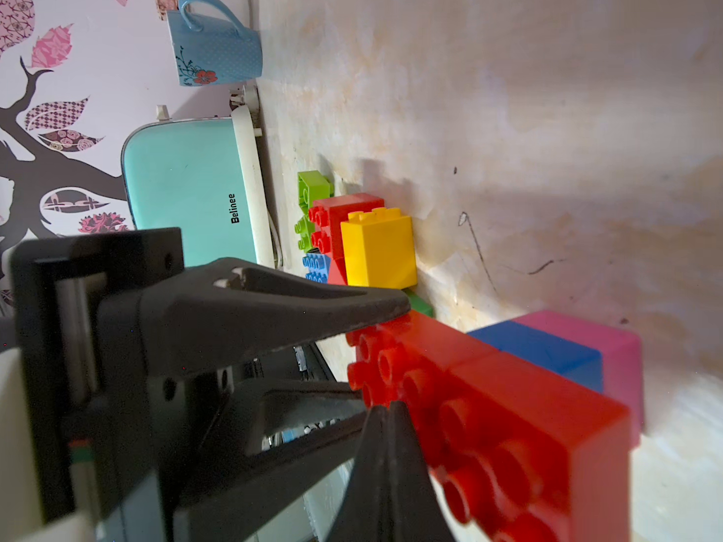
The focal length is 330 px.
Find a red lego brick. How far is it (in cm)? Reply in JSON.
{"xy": [522, 437], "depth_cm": 6.5}
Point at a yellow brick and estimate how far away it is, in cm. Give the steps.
Location: (378, 234)
Opposite edges: (344, 252), (413, 245)
Apparent size = √((413 - 344)² + (252 - 245)²) = 69 px
Actual size ≈ 4.1 cm
Distance = focal length · actual size / apparent size = 330 · 4.1 / 69 = 19.6 cm
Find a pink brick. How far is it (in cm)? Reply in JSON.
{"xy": [615, 342], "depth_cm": 9.5}
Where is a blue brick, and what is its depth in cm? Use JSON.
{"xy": [575, 361], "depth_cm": 8.9}
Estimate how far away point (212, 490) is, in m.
0.094
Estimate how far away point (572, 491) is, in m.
0.058
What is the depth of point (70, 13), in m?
0.506
